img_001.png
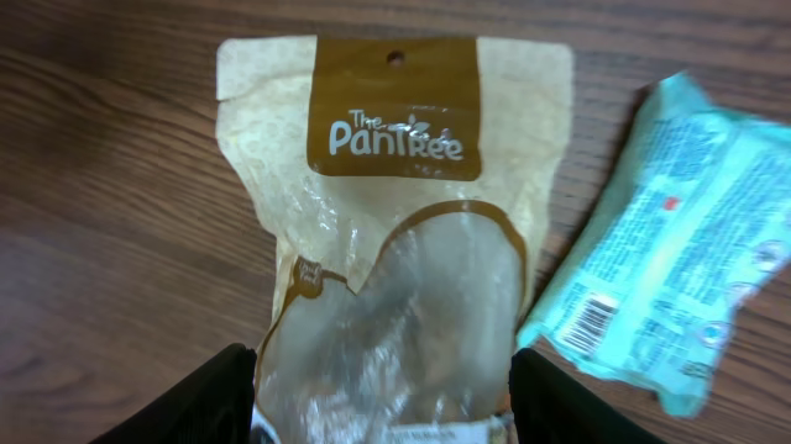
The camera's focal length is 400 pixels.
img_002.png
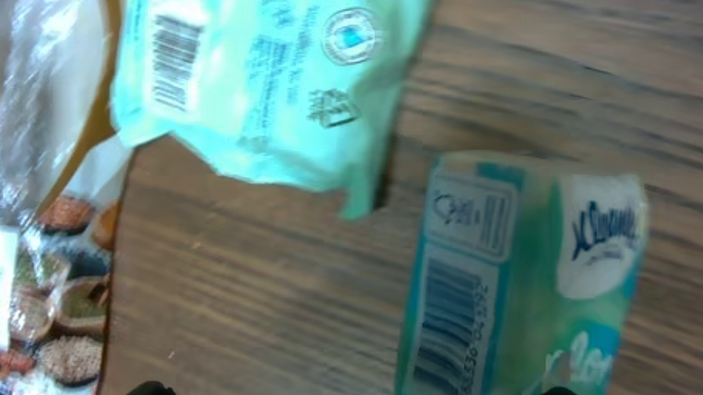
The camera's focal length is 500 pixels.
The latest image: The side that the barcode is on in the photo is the left.
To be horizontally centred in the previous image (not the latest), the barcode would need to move left.
